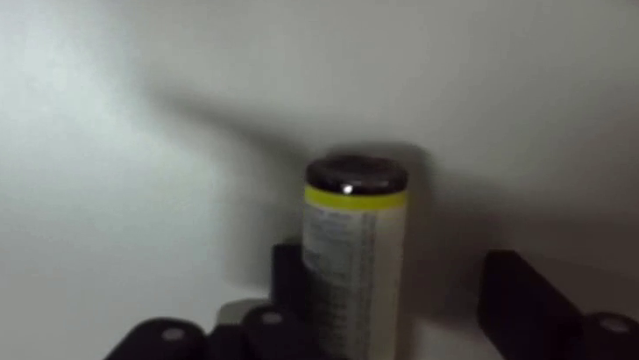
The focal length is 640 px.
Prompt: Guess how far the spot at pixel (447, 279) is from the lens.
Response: Depth: 173 millimeters.

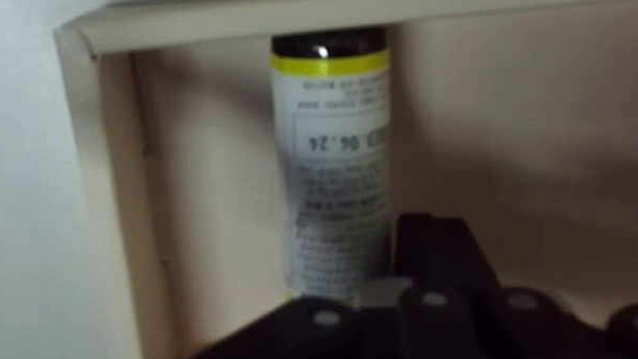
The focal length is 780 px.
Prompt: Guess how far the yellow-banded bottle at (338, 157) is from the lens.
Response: Depth: 155 millimeters.

